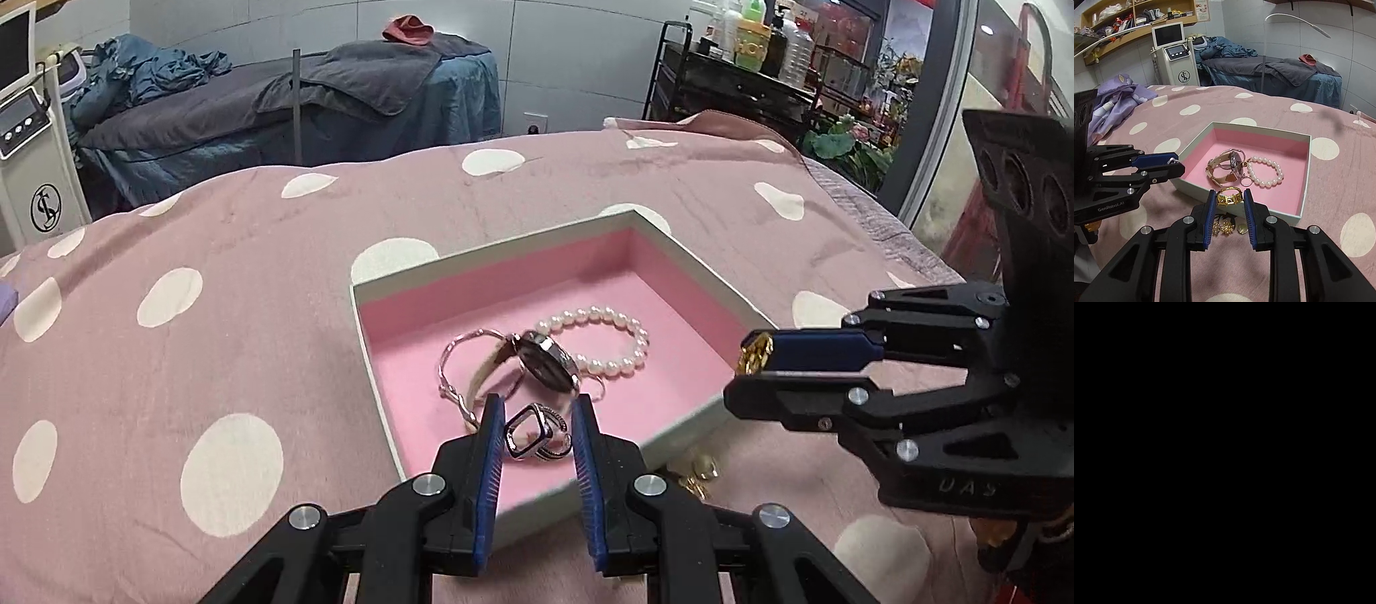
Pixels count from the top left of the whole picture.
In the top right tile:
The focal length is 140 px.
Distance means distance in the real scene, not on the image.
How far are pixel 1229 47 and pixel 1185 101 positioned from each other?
152.1 cm

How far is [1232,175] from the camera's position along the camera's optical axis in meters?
0.210

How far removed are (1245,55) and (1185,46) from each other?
0.719 metres

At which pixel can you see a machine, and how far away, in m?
[1178, 63], 1.183 m

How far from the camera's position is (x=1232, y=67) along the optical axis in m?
1.165

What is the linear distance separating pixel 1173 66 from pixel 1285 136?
4.588 ft

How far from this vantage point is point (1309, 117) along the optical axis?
319 mm

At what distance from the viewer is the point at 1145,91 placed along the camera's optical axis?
57.5cm

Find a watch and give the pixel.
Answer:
[1228,165]

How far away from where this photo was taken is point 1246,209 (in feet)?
0.315

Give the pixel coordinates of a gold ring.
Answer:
(1228, 197)

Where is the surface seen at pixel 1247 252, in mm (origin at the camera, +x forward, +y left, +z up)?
(137, -26, -120)

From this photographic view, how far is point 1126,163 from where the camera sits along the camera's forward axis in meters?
0.145

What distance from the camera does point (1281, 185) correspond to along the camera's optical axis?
0.202 meters

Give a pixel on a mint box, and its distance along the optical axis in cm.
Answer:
(1305, 181), 15.2 cm

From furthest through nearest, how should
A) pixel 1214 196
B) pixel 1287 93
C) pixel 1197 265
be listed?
pixel 1287 93, pixel 1197 265, pixel 1214 196

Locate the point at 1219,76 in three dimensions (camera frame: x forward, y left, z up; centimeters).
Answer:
(138.3, 6.2, 79.9)

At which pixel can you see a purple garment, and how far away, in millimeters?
(1120, 102), 465 millimeters

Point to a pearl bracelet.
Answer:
[1266,172]

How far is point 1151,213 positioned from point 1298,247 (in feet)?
0.697

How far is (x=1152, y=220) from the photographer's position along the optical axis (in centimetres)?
18.0

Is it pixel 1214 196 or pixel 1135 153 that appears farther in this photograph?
pixel 1135 153

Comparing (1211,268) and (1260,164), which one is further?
(1260,164)
